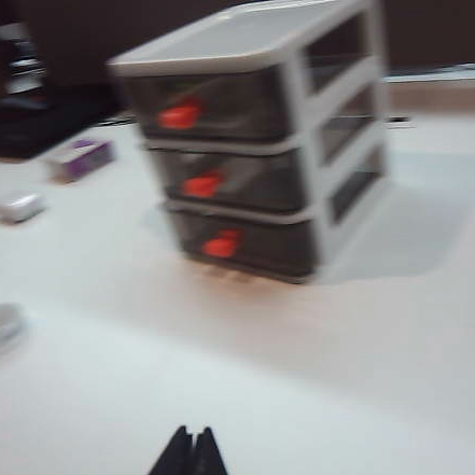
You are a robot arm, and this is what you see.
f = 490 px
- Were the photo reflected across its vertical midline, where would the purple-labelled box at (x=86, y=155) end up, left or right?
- right
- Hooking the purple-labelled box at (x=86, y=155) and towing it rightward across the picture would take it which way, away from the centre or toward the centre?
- toward the centre
